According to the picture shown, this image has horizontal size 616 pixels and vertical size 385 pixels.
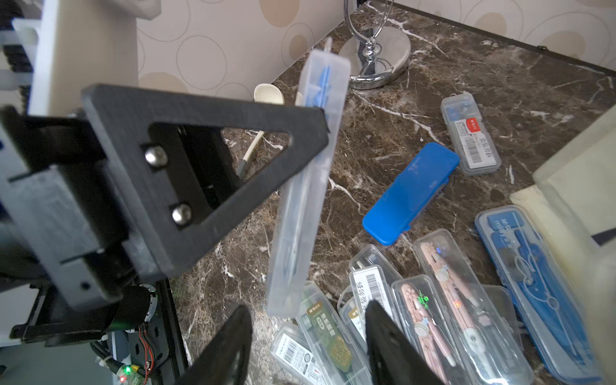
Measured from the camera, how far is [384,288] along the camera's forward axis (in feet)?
0.807

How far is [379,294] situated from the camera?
9.63 inches

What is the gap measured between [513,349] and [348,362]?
0.495ft

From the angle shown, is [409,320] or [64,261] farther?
[409,320]

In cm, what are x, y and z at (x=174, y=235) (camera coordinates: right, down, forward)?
(-4.8, 1.5, 7.7)

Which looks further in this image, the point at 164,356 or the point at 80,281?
the point at 164,356

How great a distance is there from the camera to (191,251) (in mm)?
80

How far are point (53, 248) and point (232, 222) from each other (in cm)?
5.5

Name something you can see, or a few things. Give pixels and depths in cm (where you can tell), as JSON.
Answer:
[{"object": "bag", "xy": [583, 186]}, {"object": "case", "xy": [309, 187], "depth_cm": 10.0}]

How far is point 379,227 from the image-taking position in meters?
0.295

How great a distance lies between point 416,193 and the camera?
0.296 m

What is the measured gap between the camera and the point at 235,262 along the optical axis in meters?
0.363

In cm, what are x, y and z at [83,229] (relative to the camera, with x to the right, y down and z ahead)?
(-7.1, 1.1, 6.8)

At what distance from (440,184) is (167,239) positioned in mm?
318

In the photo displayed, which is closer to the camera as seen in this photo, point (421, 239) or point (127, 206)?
point (127, 206)

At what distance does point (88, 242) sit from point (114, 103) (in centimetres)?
4.2

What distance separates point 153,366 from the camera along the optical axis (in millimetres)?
324

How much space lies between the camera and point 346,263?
0.306m
